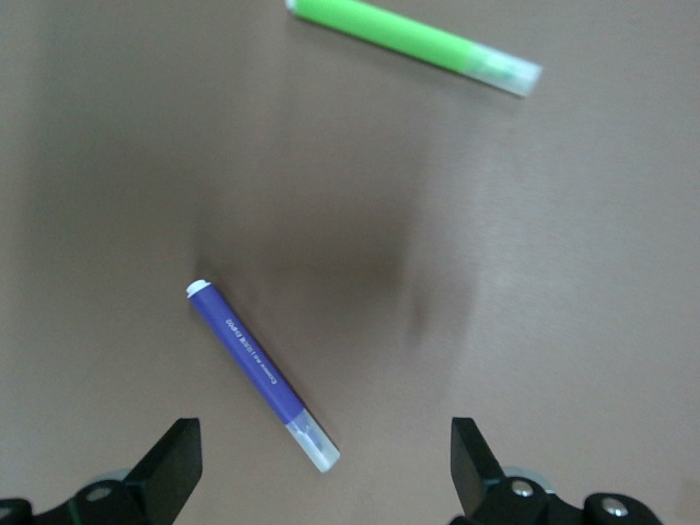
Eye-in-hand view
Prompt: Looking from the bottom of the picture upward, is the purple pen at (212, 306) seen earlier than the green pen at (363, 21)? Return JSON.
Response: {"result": "yes"}

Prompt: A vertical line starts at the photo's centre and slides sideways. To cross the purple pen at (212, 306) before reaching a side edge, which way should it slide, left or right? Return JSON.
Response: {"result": "left"}

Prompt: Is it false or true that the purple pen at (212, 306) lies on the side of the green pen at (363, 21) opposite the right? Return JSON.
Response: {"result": "true"}

